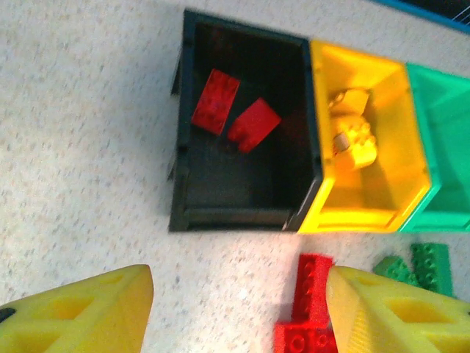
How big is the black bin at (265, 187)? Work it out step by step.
Actual size ≈ 17.9 cm
Edges: (245, 228), (248, 25)
Size in the image = √((248 - 245)² + (228 - 25)²) = 203 px
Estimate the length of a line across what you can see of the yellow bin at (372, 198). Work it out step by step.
Actual size ≈ 18.1 cm
Edges: (363, 231), (373, 56)
Size in the image = √((373 - 363)² + (231 - 56)²) = 175 px
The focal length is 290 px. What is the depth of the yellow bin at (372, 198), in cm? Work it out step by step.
Distance from the camera = focal length · actual size / size in the image = 290 · 18.1 / 175 = 30.0 cm
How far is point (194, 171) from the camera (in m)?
0.281
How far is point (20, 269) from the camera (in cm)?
22.0
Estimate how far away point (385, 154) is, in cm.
31.4
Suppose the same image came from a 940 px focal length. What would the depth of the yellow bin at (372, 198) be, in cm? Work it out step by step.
Distance from the camera = focal length · actual size / size in the image = 940 · 18.1 / 175 = 97.2 cm
